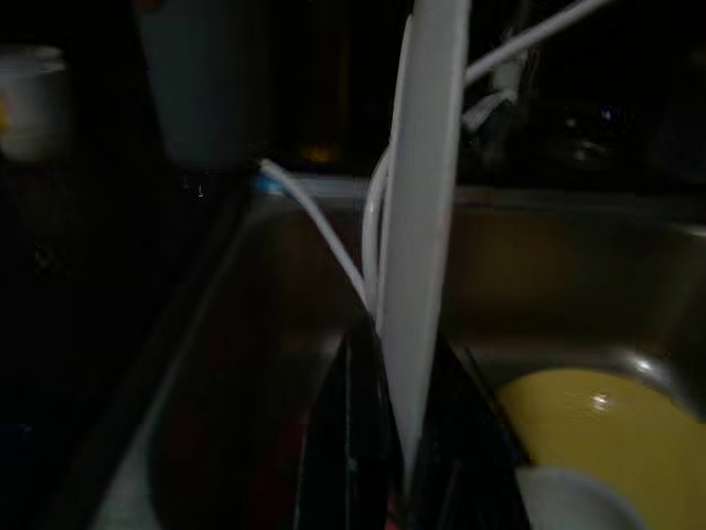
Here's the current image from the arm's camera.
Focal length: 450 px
Query: whats closer to the camera point column 445, row 177 or point column 300, row 269
Result: Depth-wise, of point column 445, row 177 and point column 300, row 269, the nearer is point column 445, row 177.
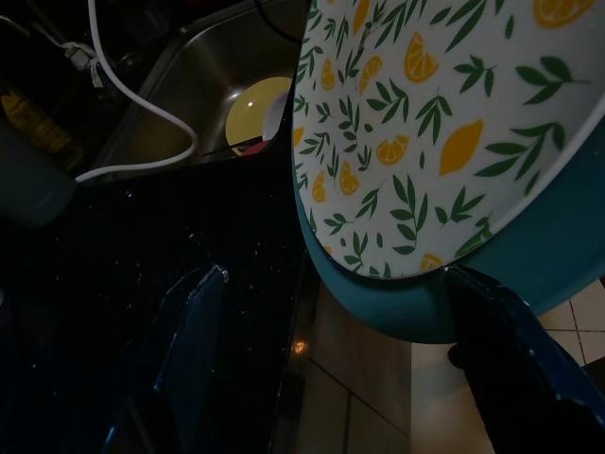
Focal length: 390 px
Query: whats closer to the camera the yellow dish seen at column 253, row 113 or point column 516, row 195
Result: Depth-wise, of the yellow dish seen at column 253, row 113 and point column 516, row 195, the nearer is point column 516, row 195.
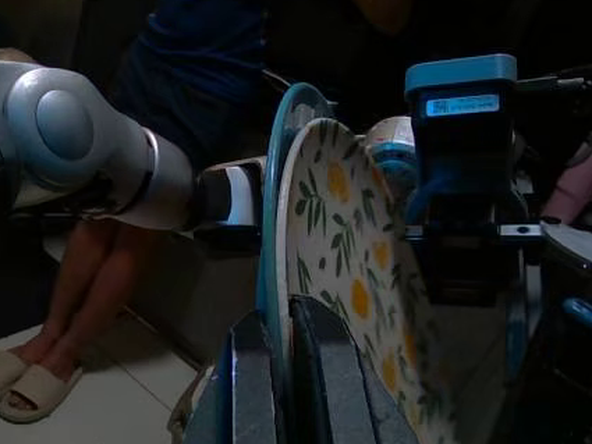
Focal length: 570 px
Query: whats closer to the camera the person seen at column 212, row 36 or point column 591, row 185
Result: Depth-wise, of the person seen at column 212, row 36 and point column 591, row 185, the nearer is the person seen at column 212, row 36.
